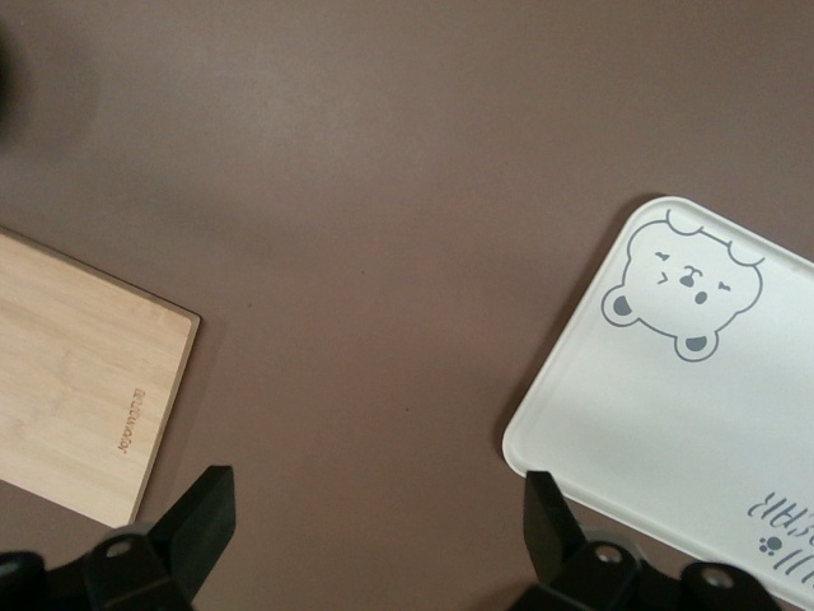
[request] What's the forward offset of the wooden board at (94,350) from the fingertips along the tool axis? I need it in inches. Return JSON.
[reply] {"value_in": 11.0}
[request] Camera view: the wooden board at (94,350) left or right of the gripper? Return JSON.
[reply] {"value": "left"}
